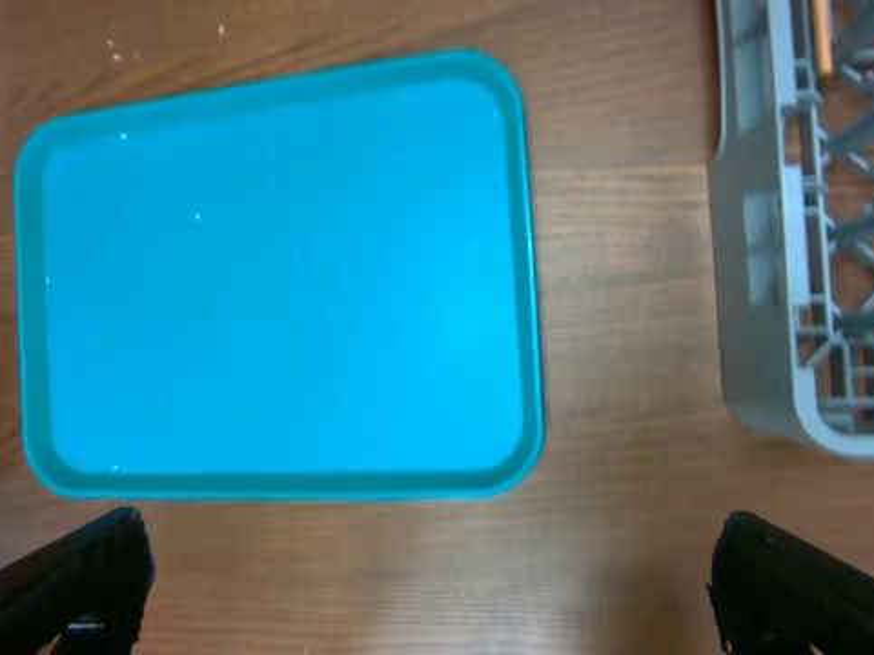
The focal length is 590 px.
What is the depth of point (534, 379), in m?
0.390
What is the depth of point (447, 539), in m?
0.407
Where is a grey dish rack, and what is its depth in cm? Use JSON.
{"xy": [873, 237], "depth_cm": 35.1}
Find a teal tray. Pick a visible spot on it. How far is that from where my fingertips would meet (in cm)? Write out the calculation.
Where the fingertips would meet: at (428, 542), depth ≈ 9.5 cm
Teal tray: at (281, 273), depth ≈ 43.8 cm
Forward = object depth - fingertip depth = 43.8 - 9.5 = 34.3 cm
Right of the fingertips ≈ -11.0 cm
Down from the fingertips ≈ -7.3 cm
Distance = √(forward² + right² + down²) = √(34.3² + (-11.0)² + (-7.3)²) = 36.8 cm
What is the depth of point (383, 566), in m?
0.417
